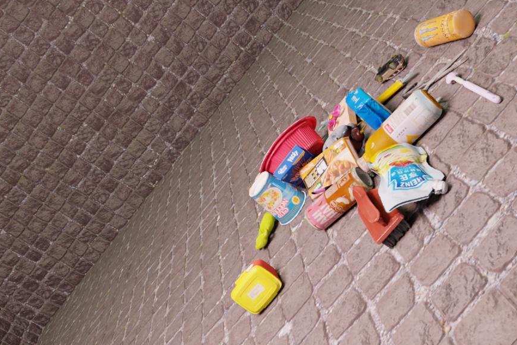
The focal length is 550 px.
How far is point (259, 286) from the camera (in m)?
1.097
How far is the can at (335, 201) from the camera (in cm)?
109.3
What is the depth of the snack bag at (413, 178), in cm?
94.0
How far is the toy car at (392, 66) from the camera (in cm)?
132.3
